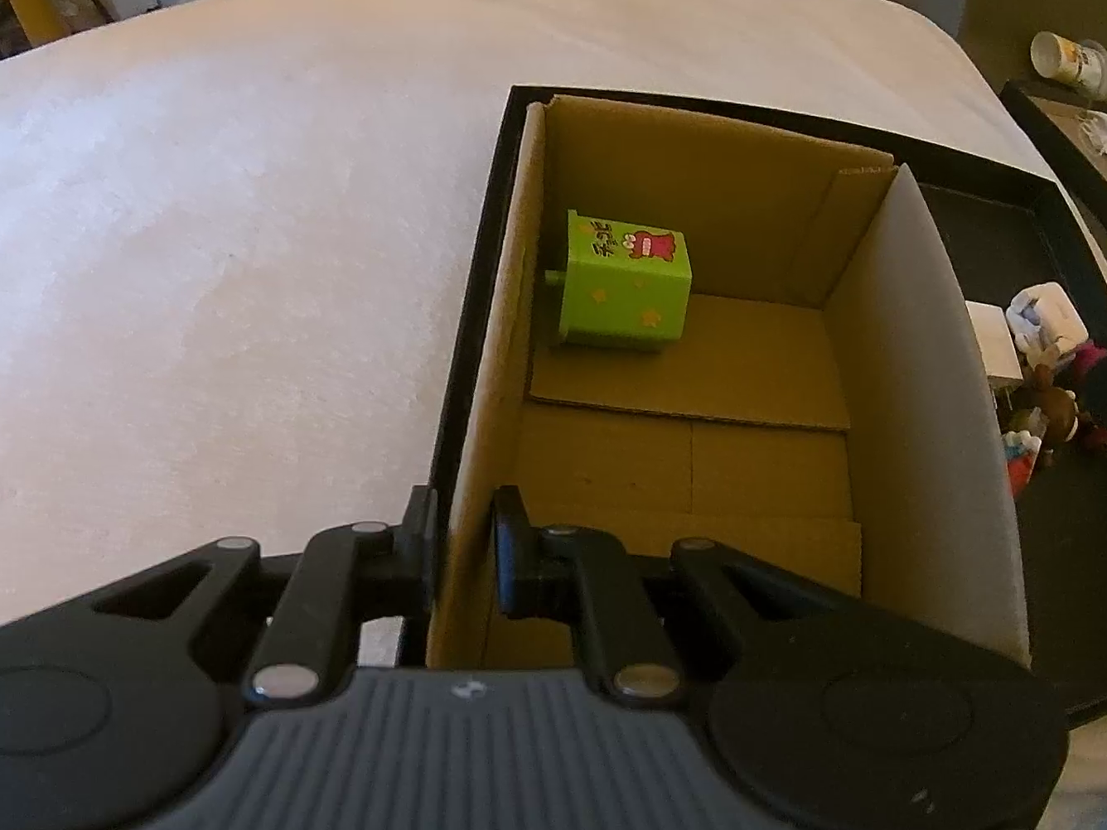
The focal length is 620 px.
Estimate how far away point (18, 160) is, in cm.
40.8
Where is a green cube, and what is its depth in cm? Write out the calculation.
Position in the image: (625, 283)
Edges: (605, 344), (630, 223)
Apparent size = sqrt((630 - 605)**2 + (344 - 223)**2) = 124 px
True size ~ 4.6 cm
Depth = focal length * true size / apparent size = 620 * 4.6 / 124 = 23.0 cm
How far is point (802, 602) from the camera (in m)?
0.071
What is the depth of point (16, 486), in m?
0.245
